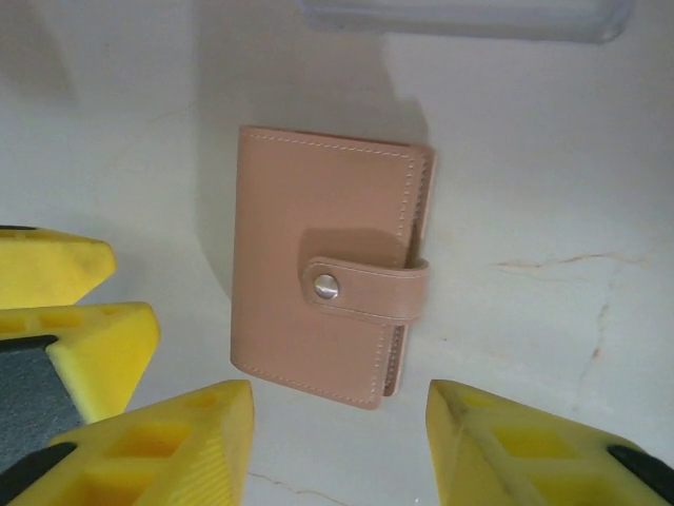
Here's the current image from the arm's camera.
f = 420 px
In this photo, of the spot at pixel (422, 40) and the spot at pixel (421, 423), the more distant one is the spot at pixel (421, 423).
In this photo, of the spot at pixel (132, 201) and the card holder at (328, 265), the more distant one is the spot at pixel (132, 201).
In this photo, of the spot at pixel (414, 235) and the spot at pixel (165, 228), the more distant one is the spot at pixel (165, 228).
